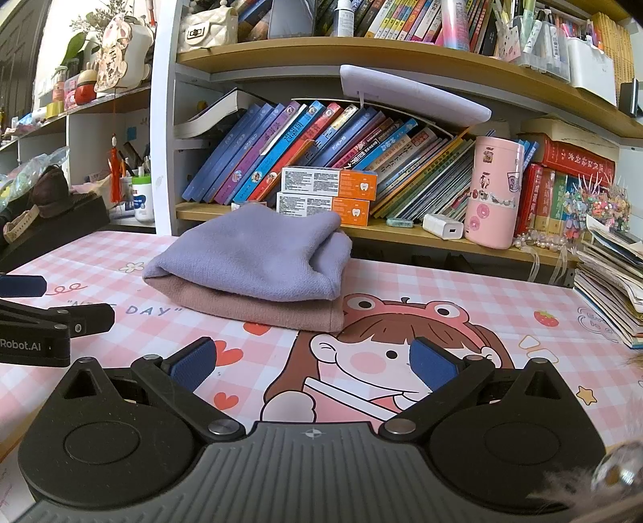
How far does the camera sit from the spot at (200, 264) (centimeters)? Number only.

25.5

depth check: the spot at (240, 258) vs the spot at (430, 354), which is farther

spot at (240, 258)

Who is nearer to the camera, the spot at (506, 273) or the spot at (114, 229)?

spot at (506, 273)

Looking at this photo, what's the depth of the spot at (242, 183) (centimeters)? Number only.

52.7

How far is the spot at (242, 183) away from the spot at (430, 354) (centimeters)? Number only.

48.8

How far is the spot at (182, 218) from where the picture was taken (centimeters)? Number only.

51.0

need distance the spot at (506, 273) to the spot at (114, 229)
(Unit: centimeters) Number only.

83.4

